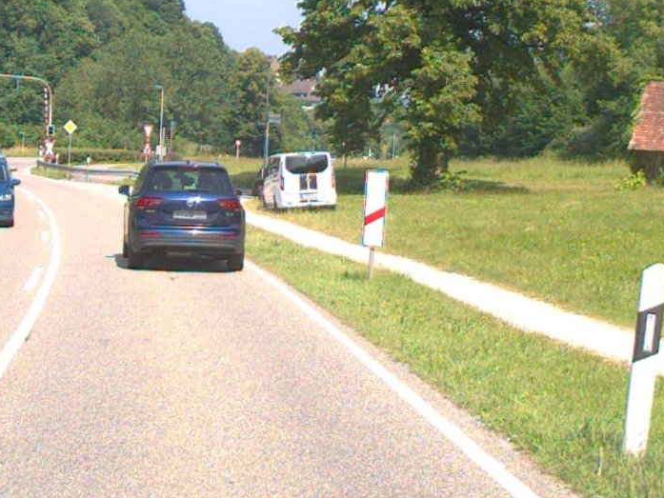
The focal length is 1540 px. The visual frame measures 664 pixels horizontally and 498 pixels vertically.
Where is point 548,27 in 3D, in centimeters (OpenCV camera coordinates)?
(852, -839, 6151)

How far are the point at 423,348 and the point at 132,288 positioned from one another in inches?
300

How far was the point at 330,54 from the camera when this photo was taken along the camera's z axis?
206 ft

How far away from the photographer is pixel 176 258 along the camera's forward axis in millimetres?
22699

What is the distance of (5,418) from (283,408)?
1913 millimetres

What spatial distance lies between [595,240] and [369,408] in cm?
2045

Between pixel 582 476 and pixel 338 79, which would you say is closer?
pixel 582 476

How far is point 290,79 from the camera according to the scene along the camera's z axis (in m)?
63.9

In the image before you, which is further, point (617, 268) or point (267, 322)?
point (617, 268)

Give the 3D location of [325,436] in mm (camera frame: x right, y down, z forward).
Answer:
(-47, 1071, 9293)

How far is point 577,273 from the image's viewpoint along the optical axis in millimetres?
23283

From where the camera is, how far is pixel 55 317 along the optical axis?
52.0ft

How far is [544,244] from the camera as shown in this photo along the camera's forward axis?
3000 centimetres

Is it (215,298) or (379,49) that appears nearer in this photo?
(215,298)

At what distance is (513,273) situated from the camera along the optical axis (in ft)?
80.0

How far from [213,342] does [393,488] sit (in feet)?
20.9

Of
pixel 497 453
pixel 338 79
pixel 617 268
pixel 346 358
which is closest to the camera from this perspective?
pixel 497 453

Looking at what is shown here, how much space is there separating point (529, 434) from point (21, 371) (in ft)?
14.1

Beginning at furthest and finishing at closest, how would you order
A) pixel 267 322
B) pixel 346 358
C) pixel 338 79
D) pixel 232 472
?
pixel 338 79 > pixel 267 322 > pixel 346 358 > pixel 232 472

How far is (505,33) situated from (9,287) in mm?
48426

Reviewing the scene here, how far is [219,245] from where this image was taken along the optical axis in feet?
74.0

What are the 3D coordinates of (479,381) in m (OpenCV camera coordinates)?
(1.06, 0.91, 11.31)

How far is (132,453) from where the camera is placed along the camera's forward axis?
27.9ft
